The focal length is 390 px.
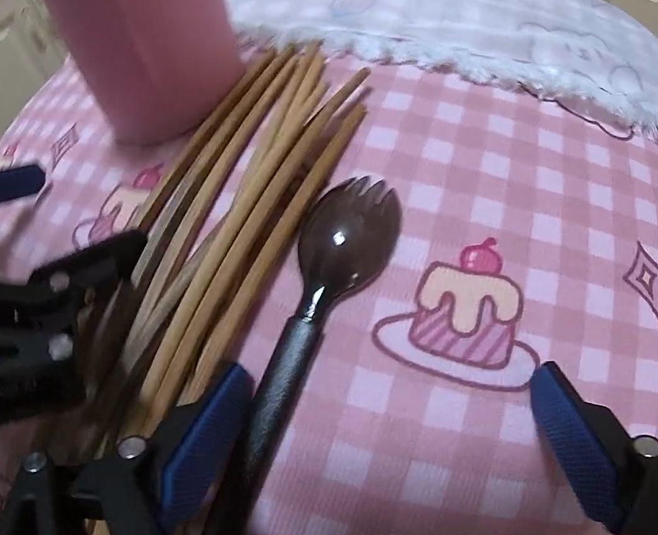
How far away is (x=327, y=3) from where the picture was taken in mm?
207

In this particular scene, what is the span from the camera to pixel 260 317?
128 millimetres

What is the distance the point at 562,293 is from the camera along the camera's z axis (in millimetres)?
118

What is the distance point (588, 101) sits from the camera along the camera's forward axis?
14.8 centimetres

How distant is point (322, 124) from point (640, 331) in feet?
0.488

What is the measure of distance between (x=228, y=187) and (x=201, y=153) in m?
0.024

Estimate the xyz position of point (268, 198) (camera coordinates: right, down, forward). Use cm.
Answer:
(-2.1, -2.4, 13.5)

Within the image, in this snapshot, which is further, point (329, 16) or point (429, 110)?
point (329, 16)

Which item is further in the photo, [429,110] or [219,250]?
[429,110]

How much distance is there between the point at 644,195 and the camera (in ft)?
0.422

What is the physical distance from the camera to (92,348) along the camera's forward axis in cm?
12.5

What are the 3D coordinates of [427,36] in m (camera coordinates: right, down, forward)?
(0.049, -0.126, 0.180)

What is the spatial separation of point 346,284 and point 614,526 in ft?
0.338

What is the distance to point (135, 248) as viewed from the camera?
135mm

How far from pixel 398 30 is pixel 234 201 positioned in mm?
135

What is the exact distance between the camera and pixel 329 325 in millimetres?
124

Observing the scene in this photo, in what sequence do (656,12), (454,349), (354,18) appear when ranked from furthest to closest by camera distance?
(656,12) > (354,18) > (454,349)

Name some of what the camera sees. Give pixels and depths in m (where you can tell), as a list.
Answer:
- cup [142,11]: 0.112 m
- spork [325,279]: 0.128 m
- chopsticks [236,190]
